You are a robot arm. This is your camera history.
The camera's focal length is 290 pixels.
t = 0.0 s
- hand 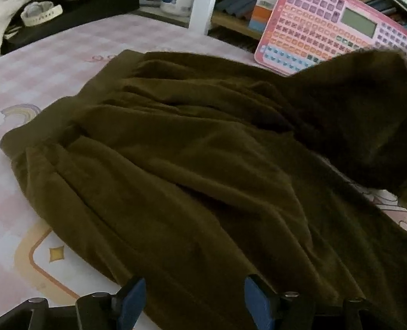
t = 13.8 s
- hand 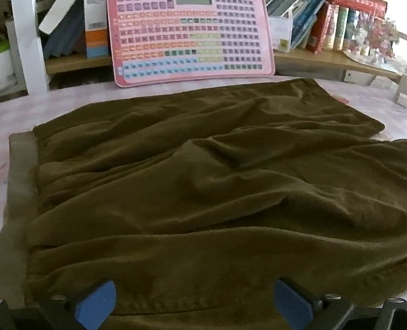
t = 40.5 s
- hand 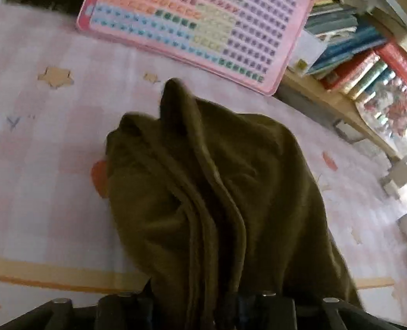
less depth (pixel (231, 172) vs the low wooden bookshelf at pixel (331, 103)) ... pixel (231, 172)
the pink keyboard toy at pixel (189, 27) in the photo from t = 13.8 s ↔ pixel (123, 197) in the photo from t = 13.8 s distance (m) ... 0.40
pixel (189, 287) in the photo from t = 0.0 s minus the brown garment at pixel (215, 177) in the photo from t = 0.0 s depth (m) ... -0.07
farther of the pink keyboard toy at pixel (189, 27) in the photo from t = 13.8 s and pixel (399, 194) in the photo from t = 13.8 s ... pink keyboard toy at pixel (189, 27) in the photo from t = 13.8 s
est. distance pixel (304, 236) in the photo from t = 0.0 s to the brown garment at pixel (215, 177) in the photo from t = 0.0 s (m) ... 0.09
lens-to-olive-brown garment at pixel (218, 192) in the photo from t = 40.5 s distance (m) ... 0.15
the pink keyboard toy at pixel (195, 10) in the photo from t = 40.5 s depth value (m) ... 0.35
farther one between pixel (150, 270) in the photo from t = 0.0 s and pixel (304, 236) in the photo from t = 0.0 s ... pixel (304, 236) in the photo from t = 0.0 s
